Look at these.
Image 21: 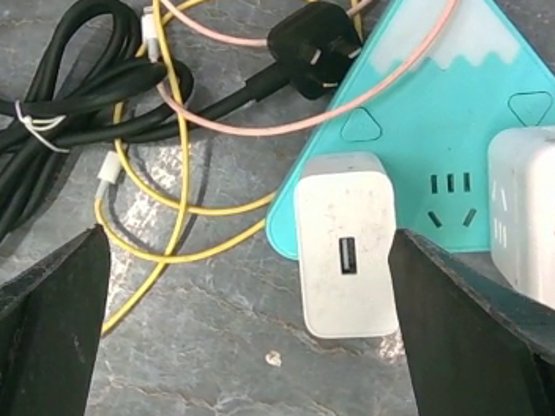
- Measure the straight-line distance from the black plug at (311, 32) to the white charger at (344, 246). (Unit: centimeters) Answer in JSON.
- {"estimate_cm": 10.6}
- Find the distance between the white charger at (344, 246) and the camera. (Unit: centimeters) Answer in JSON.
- {"estimate_cm": 19.8}
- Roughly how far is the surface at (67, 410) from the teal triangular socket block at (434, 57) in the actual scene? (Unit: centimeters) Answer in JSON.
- {"estimate_cm": 18.3}
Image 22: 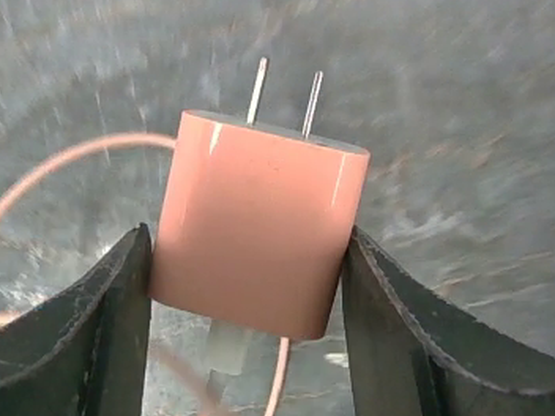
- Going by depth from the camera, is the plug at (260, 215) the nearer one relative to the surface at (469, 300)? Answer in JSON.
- {"estimate": true}
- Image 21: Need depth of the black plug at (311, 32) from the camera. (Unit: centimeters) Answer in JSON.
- {"estimate_cm": 25.8}
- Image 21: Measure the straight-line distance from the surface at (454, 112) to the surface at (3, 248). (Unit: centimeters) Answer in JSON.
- {"estimate_cm": 22.2}
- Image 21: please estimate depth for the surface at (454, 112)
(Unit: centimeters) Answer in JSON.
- {"estimate_cm": 24.0}
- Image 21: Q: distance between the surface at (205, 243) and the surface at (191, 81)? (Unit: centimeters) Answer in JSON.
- {"estimate_cm": 7.6}
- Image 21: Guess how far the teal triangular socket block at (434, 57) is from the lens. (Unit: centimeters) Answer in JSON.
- {"estimate_cm": 23.7}
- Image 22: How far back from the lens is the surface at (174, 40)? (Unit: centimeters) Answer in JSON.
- {"estimate_cm": 22.9}
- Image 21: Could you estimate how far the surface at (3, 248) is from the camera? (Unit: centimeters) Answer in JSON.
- {"estimate_cm": 30.4}
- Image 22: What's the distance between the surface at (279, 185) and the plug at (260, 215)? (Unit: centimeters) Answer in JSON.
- {"estimate_cm": 0.8}
